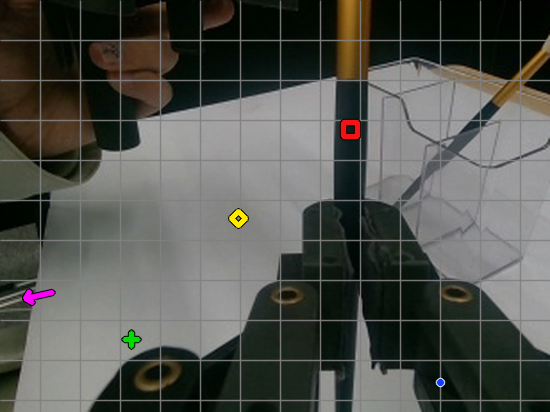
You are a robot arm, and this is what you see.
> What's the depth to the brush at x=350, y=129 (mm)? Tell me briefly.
Around 77mm.
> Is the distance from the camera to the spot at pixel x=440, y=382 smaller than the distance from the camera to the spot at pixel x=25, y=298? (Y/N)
Y
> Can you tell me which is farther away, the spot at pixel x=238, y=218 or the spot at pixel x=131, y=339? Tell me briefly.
The spot at pixel x=238, y=218.
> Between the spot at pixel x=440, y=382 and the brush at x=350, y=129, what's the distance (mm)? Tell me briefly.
Just about 50mm.
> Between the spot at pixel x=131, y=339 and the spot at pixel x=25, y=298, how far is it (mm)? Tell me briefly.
Best guess: 1168mm.
